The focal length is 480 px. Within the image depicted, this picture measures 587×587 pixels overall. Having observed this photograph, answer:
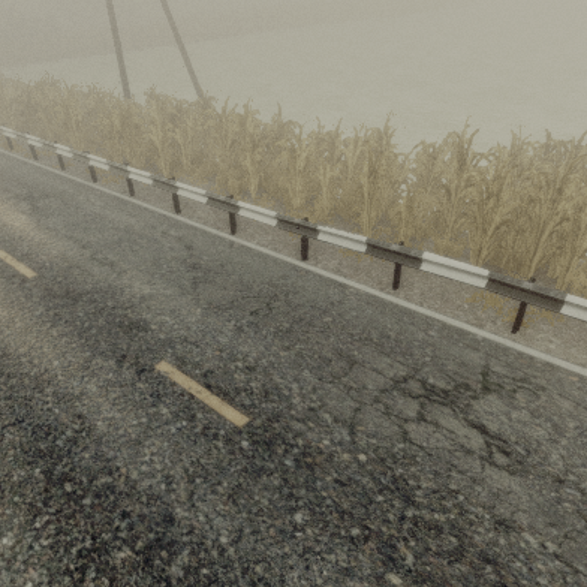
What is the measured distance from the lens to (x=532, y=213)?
8.49 metres

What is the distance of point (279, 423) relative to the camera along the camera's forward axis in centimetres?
569

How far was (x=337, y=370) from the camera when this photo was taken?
6518 mm

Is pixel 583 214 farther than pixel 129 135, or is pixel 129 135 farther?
pixel 129 135

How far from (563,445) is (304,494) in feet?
9.66

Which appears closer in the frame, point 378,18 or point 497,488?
point 497,488

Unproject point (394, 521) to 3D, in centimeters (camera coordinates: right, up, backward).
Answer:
(98, -225, -458)

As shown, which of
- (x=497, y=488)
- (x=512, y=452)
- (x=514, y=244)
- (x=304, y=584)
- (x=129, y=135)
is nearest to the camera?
(x=304, y=584)

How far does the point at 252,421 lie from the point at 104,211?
26.7 feet

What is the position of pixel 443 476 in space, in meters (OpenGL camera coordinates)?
(1.57, -1.96, -5.04)

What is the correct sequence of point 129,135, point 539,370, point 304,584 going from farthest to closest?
1. point 129,135
2. point 539,370
3. point 304,584

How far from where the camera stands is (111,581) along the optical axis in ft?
13.4

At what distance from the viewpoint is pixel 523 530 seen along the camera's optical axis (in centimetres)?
452

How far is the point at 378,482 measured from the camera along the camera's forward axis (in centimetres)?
497

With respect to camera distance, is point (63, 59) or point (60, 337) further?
point (63, 59)

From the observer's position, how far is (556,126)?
18.9m

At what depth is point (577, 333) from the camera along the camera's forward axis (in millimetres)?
7543
